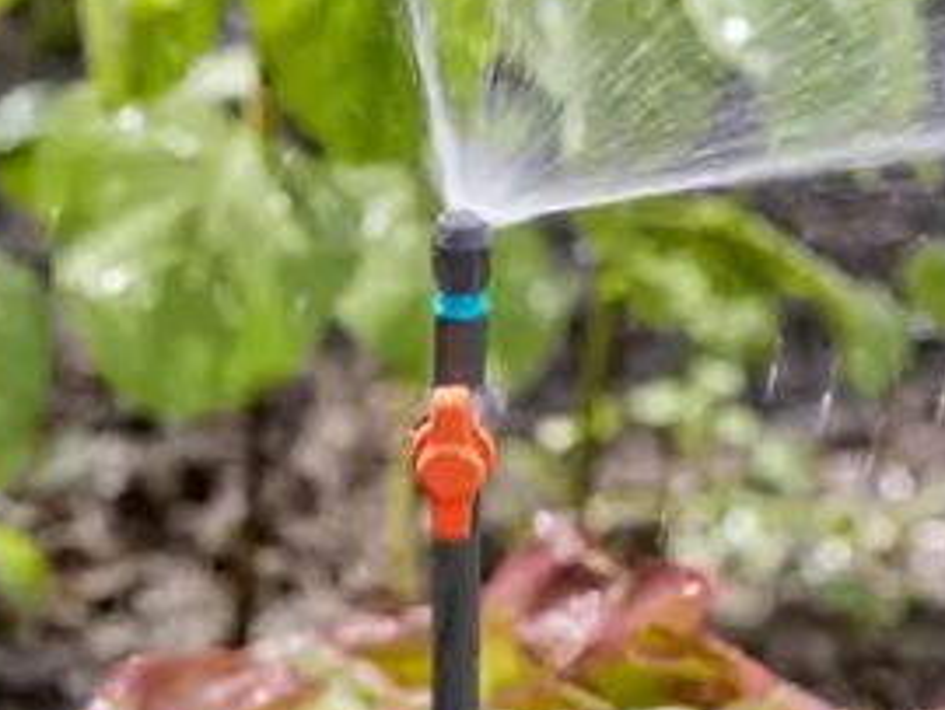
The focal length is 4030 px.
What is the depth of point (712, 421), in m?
1.670
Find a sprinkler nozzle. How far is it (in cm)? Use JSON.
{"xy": [463, 299], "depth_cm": 77.7}
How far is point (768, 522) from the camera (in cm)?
161.5
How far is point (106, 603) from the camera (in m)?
1.534
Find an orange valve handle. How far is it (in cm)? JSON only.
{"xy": [453, 463], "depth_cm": 77.4}
